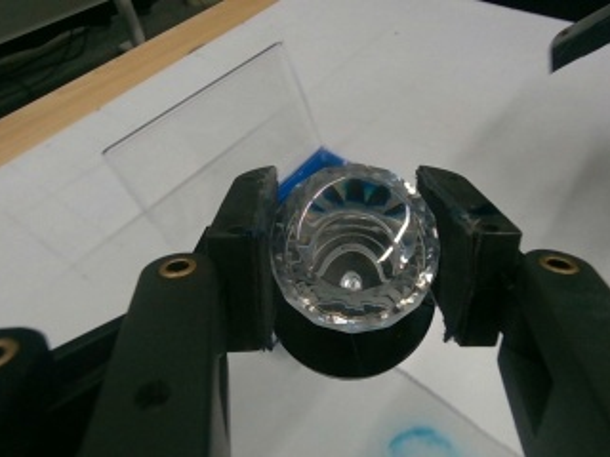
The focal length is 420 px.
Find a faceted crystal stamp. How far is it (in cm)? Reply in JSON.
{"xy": [355, 246], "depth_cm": 9.8}
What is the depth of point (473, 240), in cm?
8.1
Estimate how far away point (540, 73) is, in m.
0.408
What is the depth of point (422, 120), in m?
0.365
